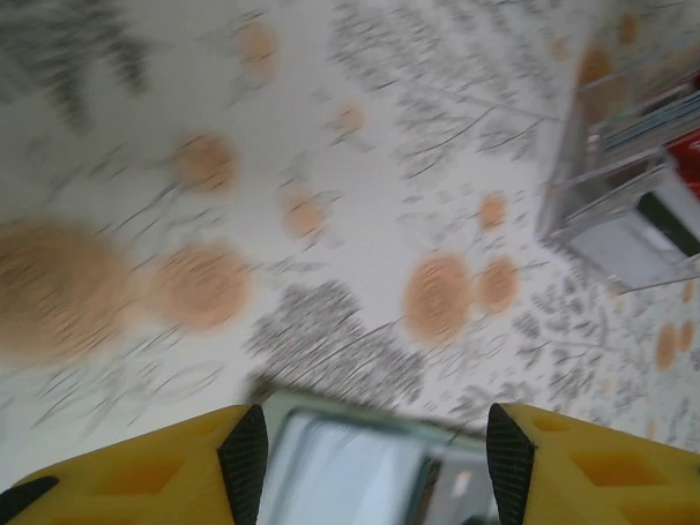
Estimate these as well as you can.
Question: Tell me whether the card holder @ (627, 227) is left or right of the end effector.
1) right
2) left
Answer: 1

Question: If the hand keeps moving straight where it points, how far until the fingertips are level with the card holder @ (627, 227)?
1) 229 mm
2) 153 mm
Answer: 2

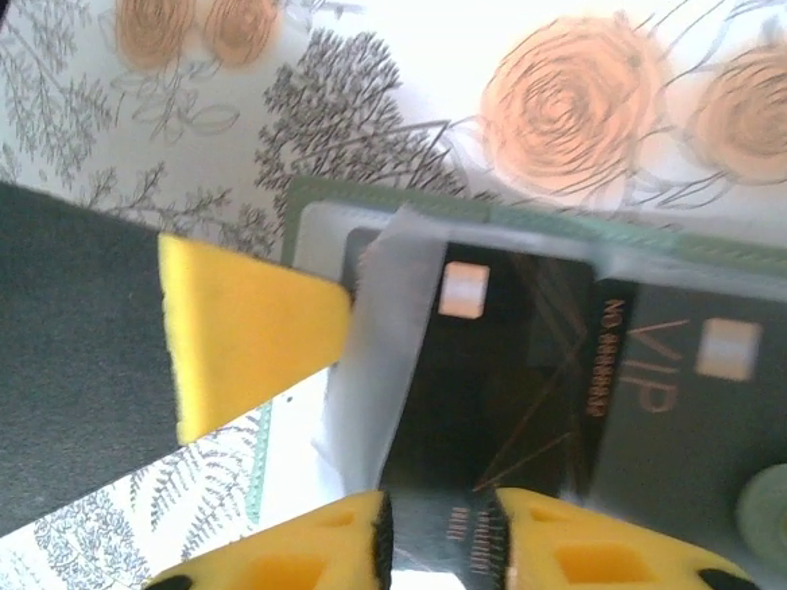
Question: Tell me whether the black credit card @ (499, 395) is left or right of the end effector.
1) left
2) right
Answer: 2

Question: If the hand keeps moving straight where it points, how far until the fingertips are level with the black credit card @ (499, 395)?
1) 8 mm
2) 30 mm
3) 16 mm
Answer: 2

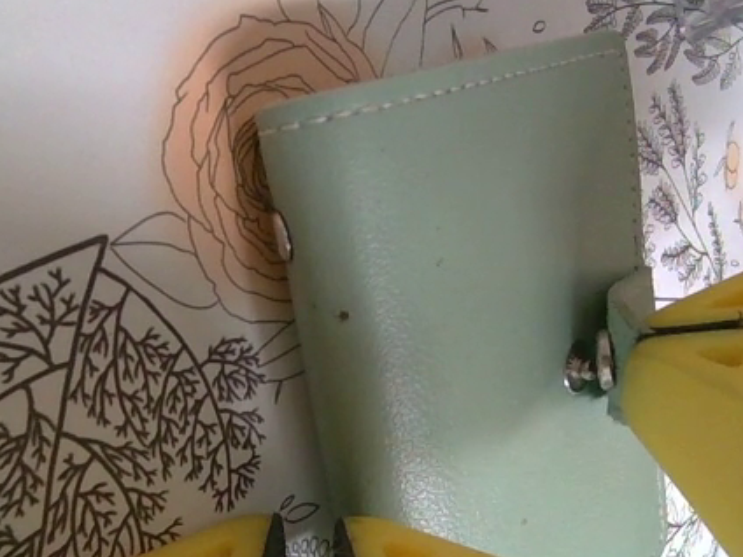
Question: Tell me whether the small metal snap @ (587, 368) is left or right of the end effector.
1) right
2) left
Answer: 1

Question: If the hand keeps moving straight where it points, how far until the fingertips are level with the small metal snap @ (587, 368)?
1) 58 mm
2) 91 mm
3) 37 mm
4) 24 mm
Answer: 4

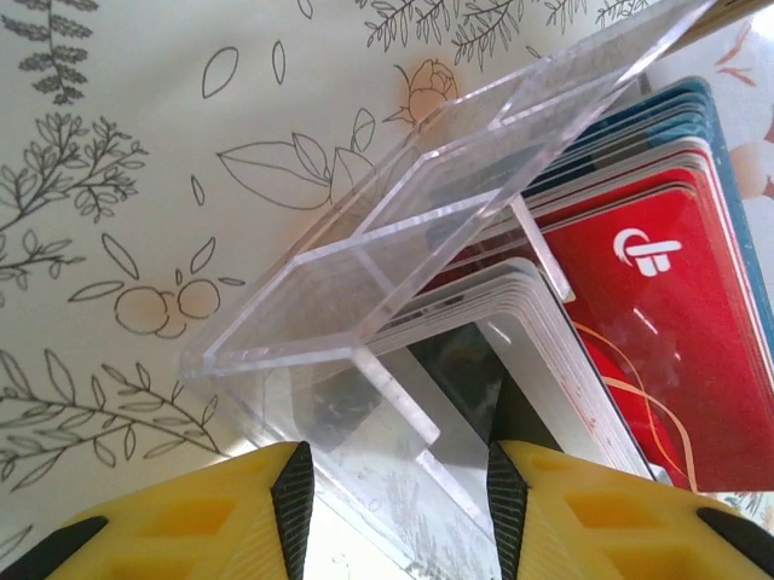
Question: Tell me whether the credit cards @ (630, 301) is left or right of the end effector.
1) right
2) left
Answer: 1

